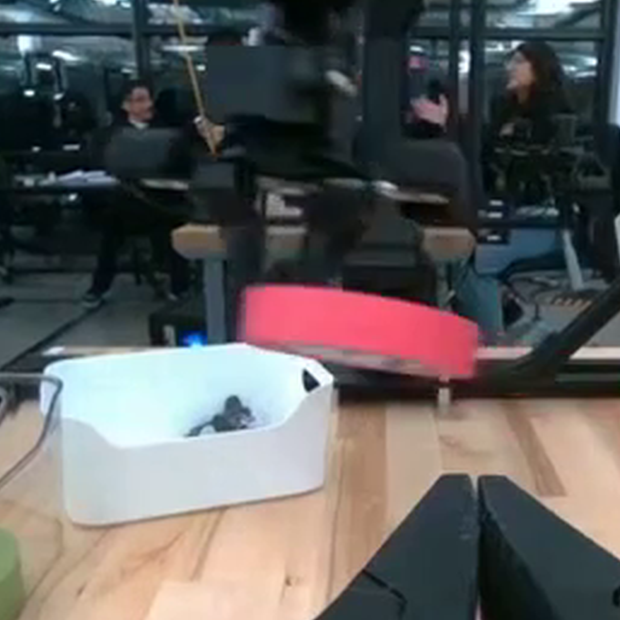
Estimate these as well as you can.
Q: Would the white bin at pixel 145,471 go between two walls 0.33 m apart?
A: yes
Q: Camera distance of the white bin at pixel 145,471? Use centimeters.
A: 51 cm
